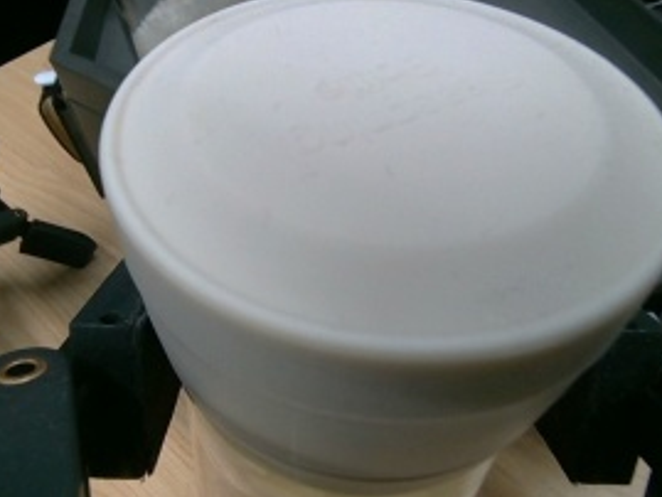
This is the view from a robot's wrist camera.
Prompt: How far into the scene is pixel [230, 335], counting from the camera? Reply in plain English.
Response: 0.049 m or so.

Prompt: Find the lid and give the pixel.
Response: [390, 183]

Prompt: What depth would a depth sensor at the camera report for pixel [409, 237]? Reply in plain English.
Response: About 0.051 m from the camera.

